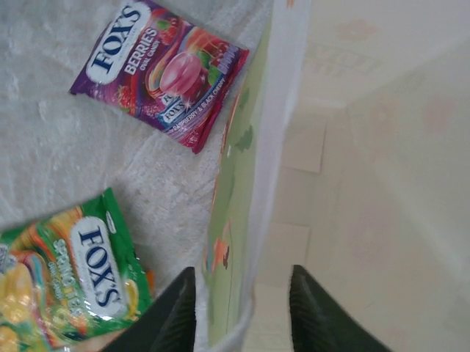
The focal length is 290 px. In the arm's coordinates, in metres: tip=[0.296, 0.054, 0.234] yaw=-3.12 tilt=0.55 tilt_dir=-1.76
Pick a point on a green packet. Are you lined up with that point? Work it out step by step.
Green packet: at (74, 286)
Going straight down, the gripper lands at: (217, 224)
Offset right in the picture ≈ -0.135 m
Offset up in the picture ≈ -0.053 m
Picture right, in the arm's axes = (cos(yaw), sin(yaw)) = (cos(-3.12), sin(-3.12)) = (-1.000, -0.022)
Picture up, in the arm's axes = (-sin(yaw), cos(yaw)) = (0.022, -1.000)
Move = offset right × picture right + offset up × picture up = -0.135 × (-1.000, -0.022) + (-0.053) × (0.022, -1.000) = (0.134, 0.056) m
Goal = tip + move = (0.296, 0.054) + (0.134, 0.056) = (0.430, 0.110) m
Length of the move = √(0.134² + 0.056²) = 0.145 m
Lined up (within 0.02 m)? 0.145 ≥ 0.02, so no
